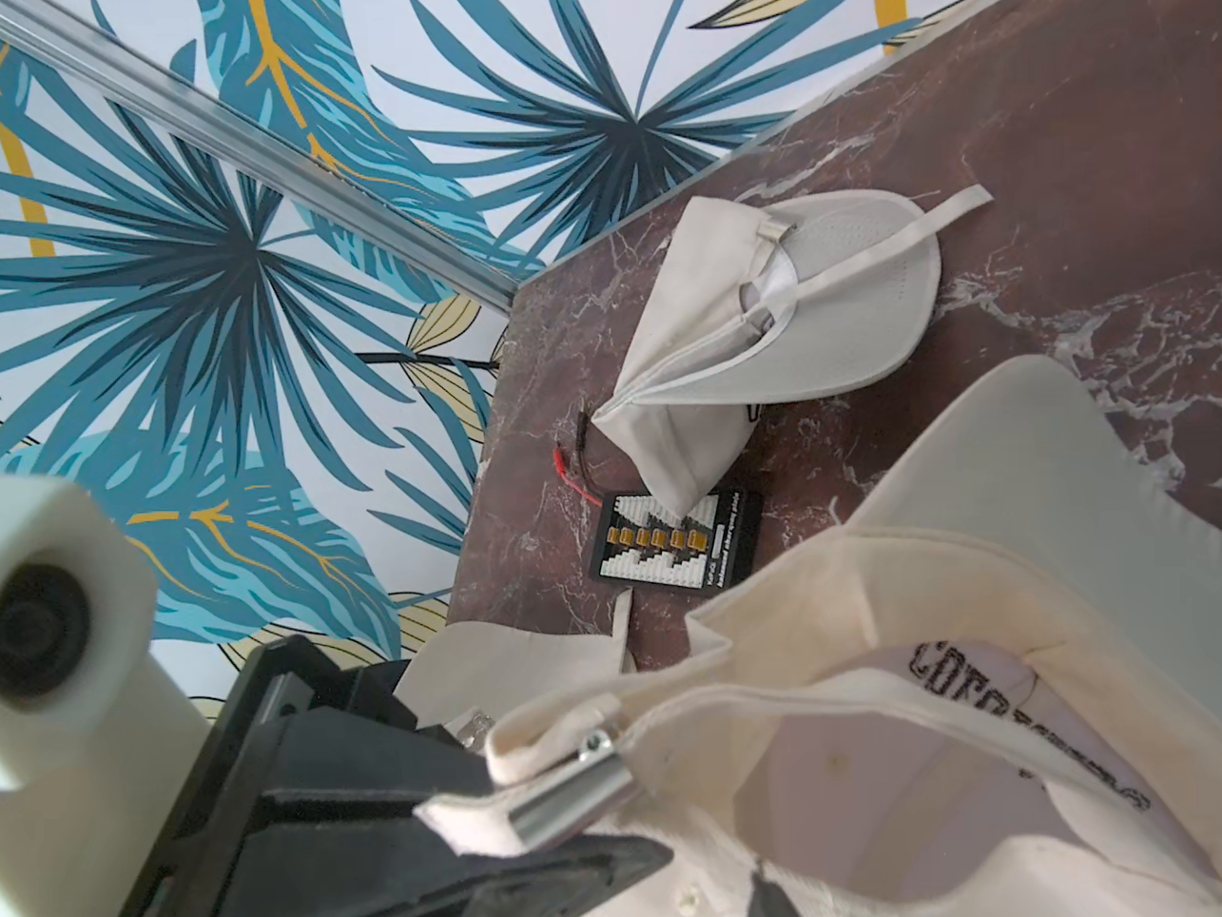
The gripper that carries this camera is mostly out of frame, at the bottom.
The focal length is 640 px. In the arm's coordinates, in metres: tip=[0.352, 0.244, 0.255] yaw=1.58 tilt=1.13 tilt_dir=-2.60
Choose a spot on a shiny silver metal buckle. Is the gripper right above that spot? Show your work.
Shiny silver metal buckle: pixel (574, 783)
Where the gripper would land: (1093, 891)
Gap right in the picture ≈ -0.014 m
Gap up in the picture ≈ 0.018 m
Picture right, in the arm's axes = (cos(yaw), sin(yaw)) = (cos(1.58), sin(1.58)) = (-0.009, 1.000)
Picture up, in the arm's axes = (-sin(yaw), cos(yaw)) = (-1.000, -0.009)
Move = gap right * picture right + gap up * picture up = -0.014 * (-0.009, 1.000) + 0.018 * (-1.000, -0.009) = (-0.018, -0.014) m
Target = tip + move = (0.352, 0.244) + (-0.018, -0.014) = (0.334, 0.230) m
Distance to move = sqrt((-0.018)^2 + (-0.014)^2) = 0.023 m
Lined up (within 0.02 m)? 0.023 >= 0.02, so no
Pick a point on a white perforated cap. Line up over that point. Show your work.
White perforated cap: pixel (793, 295)
Where the gripper would land: (1093, 891)
Gap right in the picture ≈ -0.065 m
Gap up in the picture ≈ 0.295 m
Picture right, in the arm's axes = (cos(yaw), sin(yaw)) = (cos(1.58), sin(1.58)) = (-0.009, 1.000)
Picture up, in the arm's axes = (-sin(yaw), cos(yaw)) = (-1.000, -0.009)
Move = gap right * picture right + gap up * picture up = -0.065 * (-0.009, 1.000) + 0.295 * (-1.000, -0.009) = (-0.294, -0.068) m
Target = tip + move = (0.352, 0.244) + (-0.294, -0.068) = (0.058, 0.176) m
Distance to move = sqrt((-0.294)^2 + (-0.068)^2) = 0.302 m
Lined up before moving (within 0.02 m)? 0.302 >= 0.02, so no
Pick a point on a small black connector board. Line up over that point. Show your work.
Small black connector board: pixel (674, 547)
Where the gripper would land: (1093, 891)
Gap right in the picture ≈ -0.189 m
Gap up in the picture ≈ 0.191 m
Picture right, in the arm's axes = (cos(yaw), sin(yaw)) = (cos(1.58), sin(1.58)) = (-0.009, 1.000)
Picture up, in the arm's axes = (-sin(yaw), cos(yaw)) = (-1.000, -0.009)
Move = gap right * picture right + gap up * picture up = -0.189 * (-0.009, 1.000) + 0.191 * (-1.000, -0.009) = (-0.189, -0.191) m
Target = tip + move = (0.352, 0.244) + (-0.189, -0.191) = (0.163, 0.053) m
Distance to move = sqrt((-0.189)^2 + (-0.191)^2) = 0.269 m
Lined up before moving (within 0.02 m)? 0.269 >= 0.02, so no
